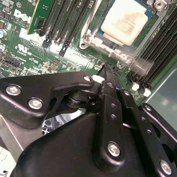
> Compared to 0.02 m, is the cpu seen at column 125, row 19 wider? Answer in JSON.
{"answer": true}
